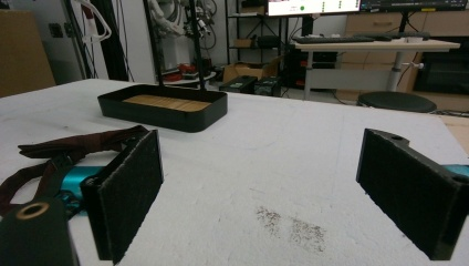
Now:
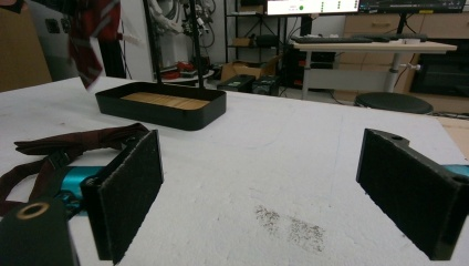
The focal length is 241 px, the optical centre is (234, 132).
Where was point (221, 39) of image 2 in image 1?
[223, 40]
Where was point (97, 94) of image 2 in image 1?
[100, 97]
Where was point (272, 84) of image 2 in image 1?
[274, 85]
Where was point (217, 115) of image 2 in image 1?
[218, 117]
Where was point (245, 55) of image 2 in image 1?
[246, 57]
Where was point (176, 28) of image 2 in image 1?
[177, 30]
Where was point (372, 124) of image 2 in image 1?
[373, 124]
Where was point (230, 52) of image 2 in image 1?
[232, 53]
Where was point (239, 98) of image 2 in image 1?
[241, 99]
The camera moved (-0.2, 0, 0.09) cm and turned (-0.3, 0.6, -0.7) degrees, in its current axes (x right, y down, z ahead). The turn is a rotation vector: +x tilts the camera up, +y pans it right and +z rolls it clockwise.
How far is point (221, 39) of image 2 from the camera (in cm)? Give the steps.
In image 1: (223, 40)
Lens distortion: small
Without the rotation = (223, 40) rotated by (0.3, -0.6, 0.7) degrees = (222, 38)
Shift in x = 222 - 221 = 1 px, too small to triangulate
Depth by eye: about 329.8 cm
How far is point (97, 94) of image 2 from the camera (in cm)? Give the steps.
In image 1: (100, 97)
Lens distortion: small
Without the rotation = (100, 97) rotated by (0.3, -0.6, 0.7) degrees = (97, 94)
Shift in x = 97 - 97 = 0 px, too small to triangulate
Depth by eye: about 37.9 cm
